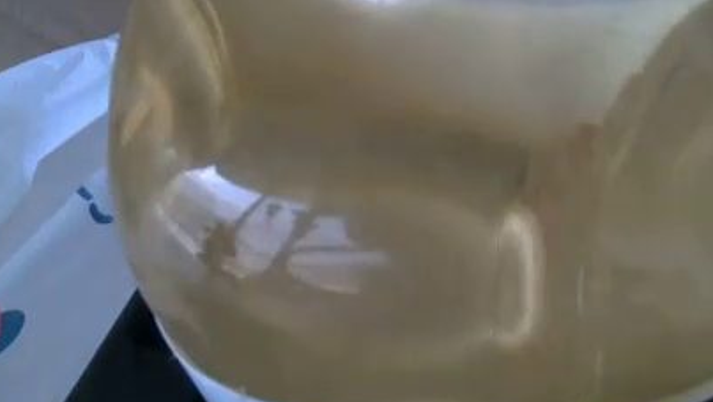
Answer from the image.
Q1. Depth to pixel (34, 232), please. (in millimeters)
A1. 134 millimeters

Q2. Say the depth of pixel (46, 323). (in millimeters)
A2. 128 millimeters

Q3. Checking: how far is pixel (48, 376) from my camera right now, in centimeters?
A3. 12.6 centimeters

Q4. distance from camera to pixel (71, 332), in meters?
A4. 0.130 meters

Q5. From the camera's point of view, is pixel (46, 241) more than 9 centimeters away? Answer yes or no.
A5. Yes

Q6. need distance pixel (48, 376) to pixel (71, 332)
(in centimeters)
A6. 1.0 centimeters

